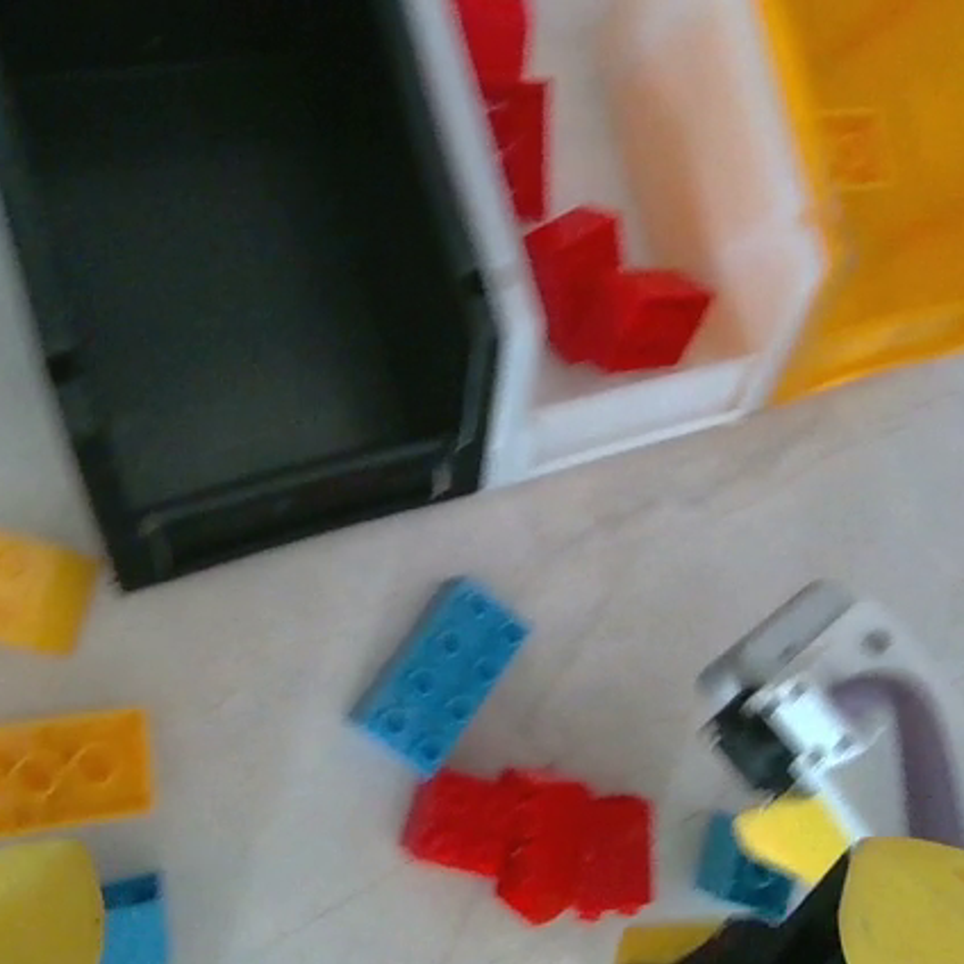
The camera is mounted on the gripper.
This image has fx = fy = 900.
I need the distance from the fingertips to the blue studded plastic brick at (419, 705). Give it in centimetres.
20.7

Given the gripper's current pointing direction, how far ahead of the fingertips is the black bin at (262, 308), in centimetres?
24.3

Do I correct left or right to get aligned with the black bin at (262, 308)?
left

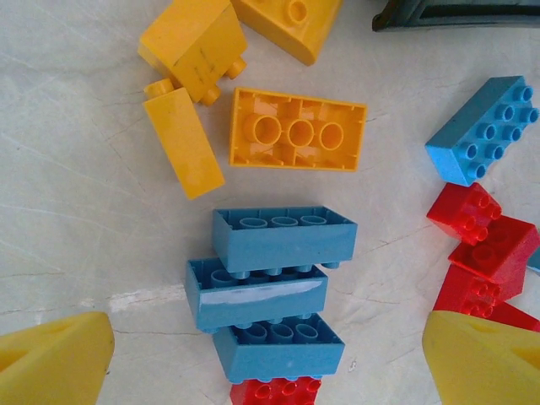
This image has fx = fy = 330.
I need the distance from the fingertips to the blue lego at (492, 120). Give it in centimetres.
18.3

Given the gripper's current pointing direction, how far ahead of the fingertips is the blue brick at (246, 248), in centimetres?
5.0

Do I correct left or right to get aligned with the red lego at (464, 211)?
right

